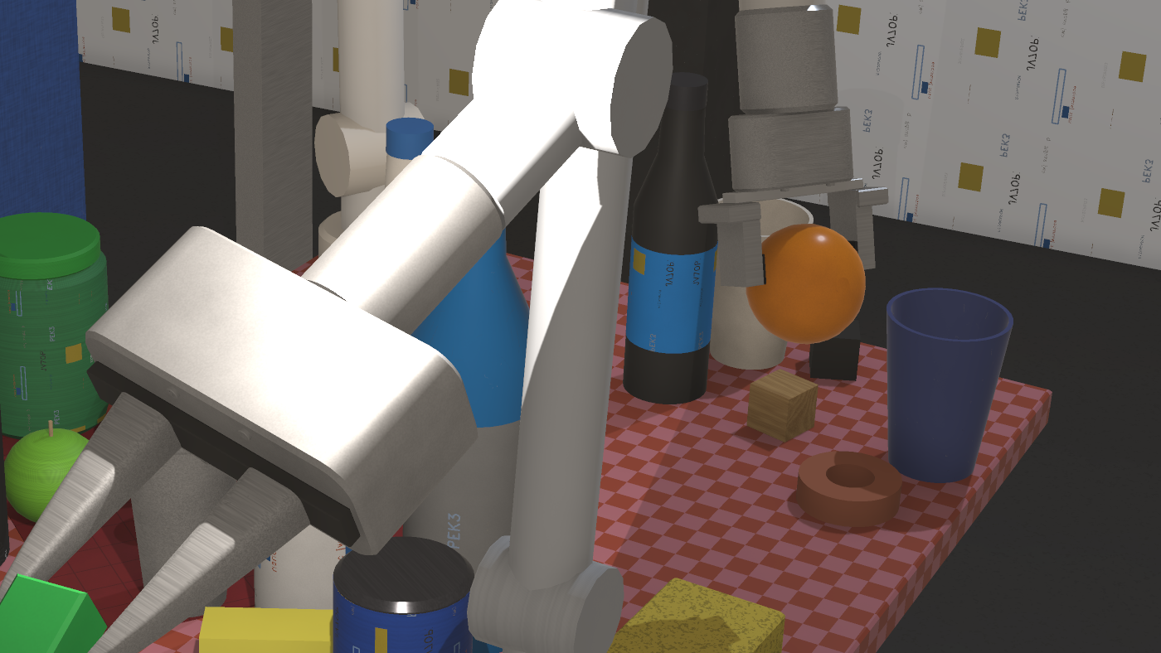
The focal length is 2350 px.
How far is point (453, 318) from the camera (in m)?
1.28
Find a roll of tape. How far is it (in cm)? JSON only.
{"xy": [848, 489], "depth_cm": 152.0}
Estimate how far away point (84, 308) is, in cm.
153.4
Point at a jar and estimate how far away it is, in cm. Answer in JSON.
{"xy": [49, 321], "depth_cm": 152.3}
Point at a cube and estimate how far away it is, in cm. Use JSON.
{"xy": [837, 355], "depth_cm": 169.8}
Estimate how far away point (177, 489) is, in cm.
133.3
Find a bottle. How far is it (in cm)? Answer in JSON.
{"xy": [672, 258], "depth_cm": 161.0}
